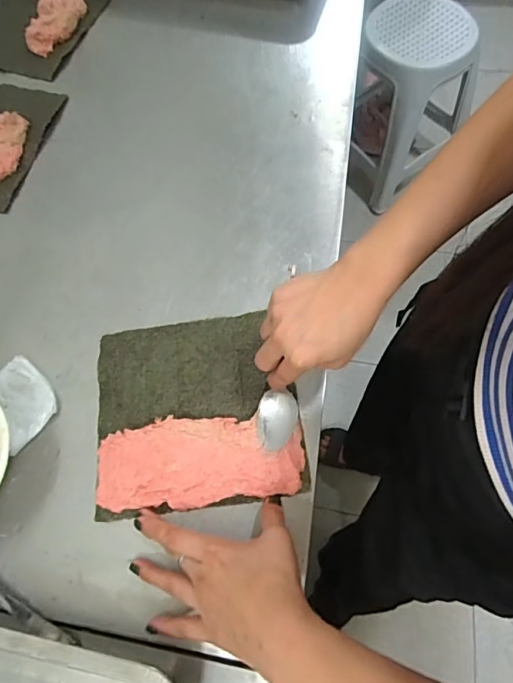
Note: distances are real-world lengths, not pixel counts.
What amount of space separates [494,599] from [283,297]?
0.378 metres

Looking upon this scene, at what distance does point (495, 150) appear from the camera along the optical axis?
30.0cm

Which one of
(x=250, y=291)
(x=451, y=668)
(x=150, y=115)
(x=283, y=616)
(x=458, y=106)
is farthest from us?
(x=458, y=106)

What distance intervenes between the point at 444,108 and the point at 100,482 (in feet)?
4.545

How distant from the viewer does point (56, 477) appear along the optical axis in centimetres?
42.9

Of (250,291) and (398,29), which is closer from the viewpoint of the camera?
(250,291)

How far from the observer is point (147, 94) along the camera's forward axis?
58.8cm

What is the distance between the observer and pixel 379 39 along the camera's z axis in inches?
40.50

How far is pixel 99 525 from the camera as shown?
1.354 ft

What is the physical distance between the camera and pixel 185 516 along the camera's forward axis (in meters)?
0.405

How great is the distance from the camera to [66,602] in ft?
1.278

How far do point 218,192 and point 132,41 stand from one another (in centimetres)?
30.5

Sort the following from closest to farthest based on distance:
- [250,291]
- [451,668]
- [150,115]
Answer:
[250,291], [150,115], [451,668]

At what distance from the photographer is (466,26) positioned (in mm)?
1000

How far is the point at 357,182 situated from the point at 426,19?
0.507 m

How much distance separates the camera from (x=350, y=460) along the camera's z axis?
1.120 meters

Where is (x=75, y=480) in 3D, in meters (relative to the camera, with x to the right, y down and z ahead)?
(-0.171, 0.129, 0.427)

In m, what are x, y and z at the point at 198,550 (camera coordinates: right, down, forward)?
(-0.046, 0.162, 0.362)

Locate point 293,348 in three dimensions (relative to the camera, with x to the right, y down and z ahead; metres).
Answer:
(0.028, 0.004, 0.336)

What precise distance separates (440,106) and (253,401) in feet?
4.108

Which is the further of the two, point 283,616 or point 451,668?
point 451,668

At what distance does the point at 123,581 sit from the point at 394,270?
1.125 feet

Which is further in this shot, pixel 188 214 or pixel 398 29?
pixel 398 29
